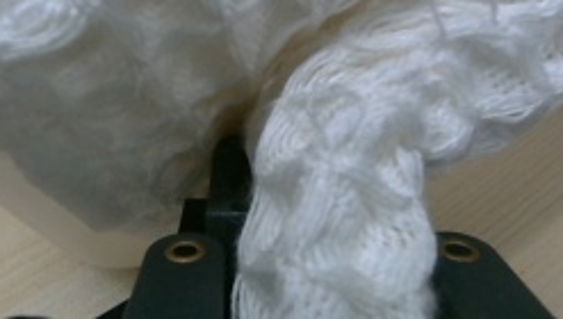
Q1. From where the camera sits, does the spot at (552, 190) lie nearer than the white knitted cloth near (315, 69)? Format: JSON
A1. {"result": false}

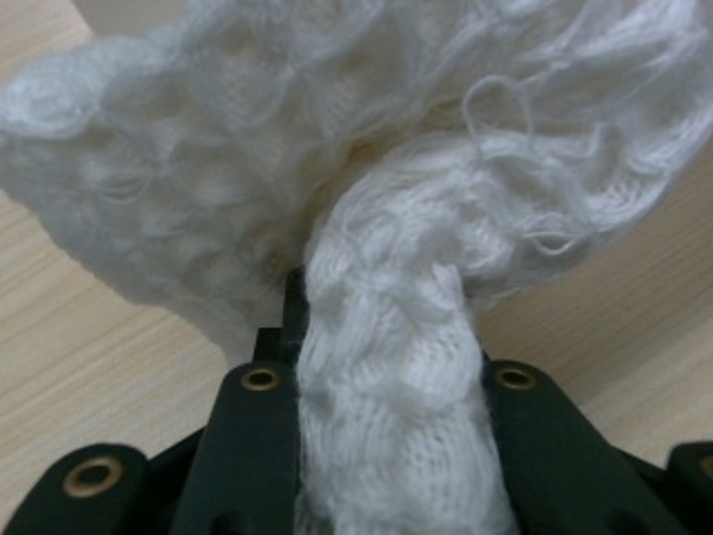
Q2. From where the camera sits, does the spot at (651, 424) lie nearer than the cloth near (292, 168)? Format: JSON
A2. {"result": false}

